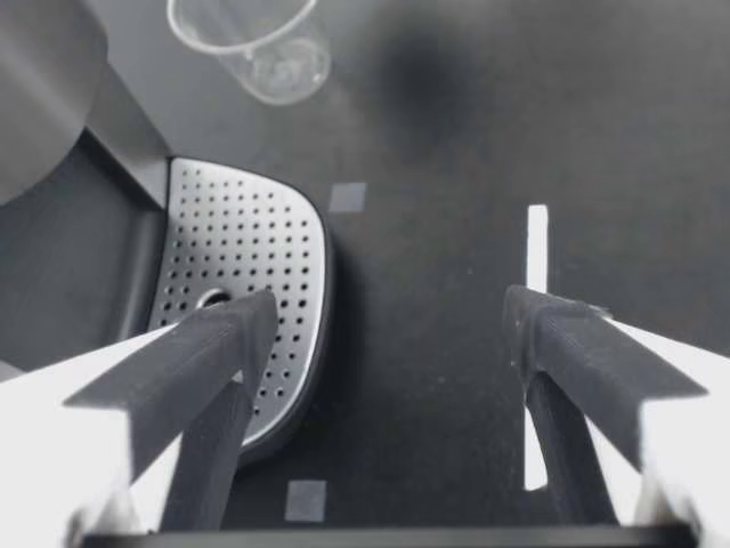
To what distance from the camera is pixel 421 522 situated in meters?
0.324

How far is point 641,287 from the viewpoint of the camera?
0.344 m

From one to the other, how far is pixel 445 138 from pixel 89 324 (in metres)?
0.209

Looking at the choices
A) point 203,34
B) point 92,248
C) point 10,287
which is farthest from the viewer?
point 203,34

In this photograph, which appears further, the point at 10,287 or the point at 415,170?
the point at 415,170

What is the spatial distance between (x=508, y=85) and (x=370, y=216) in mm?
109

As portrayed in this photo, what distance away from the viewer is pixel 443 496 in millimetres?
327

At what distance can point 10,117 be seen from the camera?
0.188 m

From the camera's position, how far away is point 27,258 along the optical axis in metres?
0.309

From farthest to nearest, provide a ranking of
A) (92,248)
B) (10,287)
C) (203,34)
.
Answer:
1. (203,34)
2. (92,248)
3. (10,287)

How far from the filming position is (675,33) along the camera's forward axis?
0.398m

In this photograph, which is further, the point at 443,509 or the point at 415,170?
the point at 415,170

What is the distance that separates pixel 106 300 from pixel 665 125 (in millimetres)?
298

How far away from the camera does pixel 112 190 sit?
0.372 m

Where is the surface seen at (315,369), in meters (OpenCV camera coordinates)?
(-0.034, 0.047, 0.343)

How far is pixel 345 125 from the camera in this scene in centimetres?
42.5

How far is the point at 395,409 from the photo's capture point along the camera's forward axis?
1.141ft

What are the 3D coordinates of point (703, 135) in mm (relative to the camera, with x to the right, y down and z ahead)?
(160, -69, 369)

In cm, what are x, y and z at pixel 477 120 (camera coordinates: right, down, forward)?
(5.0, -8.3, 40.5)

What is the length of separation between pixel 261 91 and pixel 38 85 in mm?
252

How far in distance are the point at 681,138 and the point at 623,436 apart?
33.6 centimetres

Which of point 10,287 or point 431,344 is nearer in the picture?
point 10,287

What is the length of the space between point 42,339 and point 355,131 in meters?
0.201
